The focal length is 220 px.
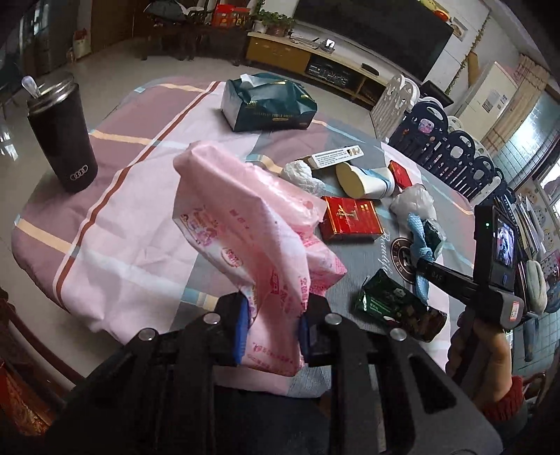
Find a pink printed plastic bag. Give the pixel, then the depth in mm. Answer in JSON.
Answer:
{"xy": [252, 224], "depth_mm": 89}

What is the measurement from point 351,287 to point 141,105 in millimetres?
479

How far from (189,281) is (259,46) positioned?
2.24m

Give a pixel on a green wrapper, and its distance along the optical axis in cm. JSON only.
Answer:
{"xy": [396, 305], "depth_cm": 20.8}

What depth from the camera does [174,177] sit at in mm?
252

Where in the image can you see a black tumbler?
[65,137]

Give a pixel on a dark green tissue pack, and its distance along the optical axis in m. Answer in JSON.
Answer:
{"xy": [270, 102], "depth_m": 0.309}

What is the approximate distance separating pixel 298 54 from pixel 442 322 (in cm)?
223.2

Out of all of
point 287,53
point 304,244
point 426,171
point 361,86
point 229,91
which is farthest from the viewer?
point 361,86

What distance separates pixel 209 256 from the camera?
0.324 feet

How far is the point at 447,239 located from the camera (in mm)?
351

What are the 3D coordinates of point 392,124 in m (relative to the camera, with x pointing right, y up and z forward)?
(0.914, 0.755, 1.298)

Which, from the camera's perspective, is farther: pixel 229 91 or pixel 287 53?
pixel 287 53

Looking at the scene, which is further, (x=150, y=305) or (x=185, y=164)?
(x=150, y=305)

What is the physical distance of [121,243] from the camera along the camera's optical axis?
0.620 feet

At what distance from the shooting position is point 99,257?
0.17 metres

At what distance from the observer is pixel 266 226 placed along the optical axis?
8.5cm

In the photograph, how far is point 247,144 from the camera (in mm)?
319

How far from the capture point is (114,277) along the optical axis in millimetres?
165

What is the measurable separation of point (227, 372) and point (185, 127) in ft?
1.14

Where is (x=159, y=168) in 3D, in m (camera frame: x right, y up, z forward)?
(-0.149, 0.075, 0.253)
